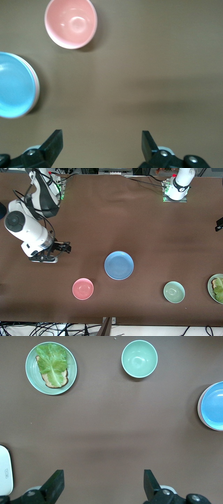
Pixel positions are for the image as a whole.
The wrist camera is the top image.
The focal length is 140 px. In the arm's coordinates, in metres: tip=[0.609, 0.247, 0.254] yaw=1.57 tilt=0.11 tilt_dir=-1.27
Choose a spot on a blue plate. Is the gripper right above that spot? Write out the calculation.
Blue plate: at (14, 86)
Going straight down, the gripper lands at: (116, 91)
Offset right in the image ≈ -0.325 m
Offset up in the image ≈ 0.021 m
Image right, in the arm's axes = (cos(yaw), sin(yaw)) = (cos(1.57), sin(1.57)) = (0.001, 1.000)
Image up, in the arm's axes = (-sin(yaw), cos(yaw)) = (-1.000, 0.001)
Move = offset right × image right + offset up × image up = -0.325 × (0.001, 1.000) + 0.021 × (-1.000, 0.001) = (-0.021, -0.325) m
Target = tip + move = (0.609, 0.247) + (-0.021, -0.325) = (0.588, -0.078) m
Length of the move = √((-0.021)² + (-0.325)²) = 0.326 m
Lined up (within 0.02 m)? 0.326 ≥ 0.02, so no
